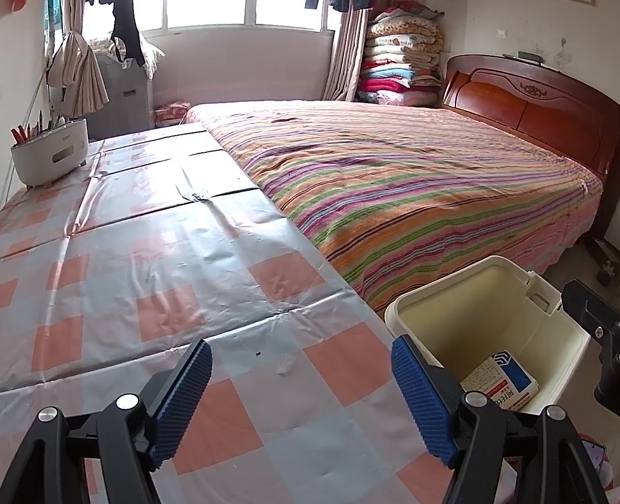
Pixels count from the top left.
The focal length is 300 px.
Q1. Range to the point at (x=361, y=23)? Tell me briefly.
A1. 226.5 centimetres or so.

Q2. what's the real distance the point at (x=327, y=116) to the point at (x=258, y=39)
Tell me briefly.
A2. Roughly 194.5 centimetres.

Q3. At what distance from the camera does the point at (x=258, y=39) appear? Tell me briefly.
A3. The depth is 224.2 centimetres.

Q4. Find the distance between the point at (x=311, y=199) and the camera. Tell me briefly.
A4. I'd say 44.4 centimetres.

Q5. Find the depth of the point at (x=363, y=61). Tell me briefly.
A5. The camera is 251.1 centimetres from the point at (x=363, y=61).

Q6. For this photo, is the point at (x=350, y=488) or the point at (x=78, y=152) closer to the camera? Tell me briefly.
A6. The point at (x=350, y=488), by the look of it.

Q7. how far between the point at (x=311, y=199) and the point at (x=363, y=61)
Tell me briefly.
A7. About 279.1 centimetres, straight-line.

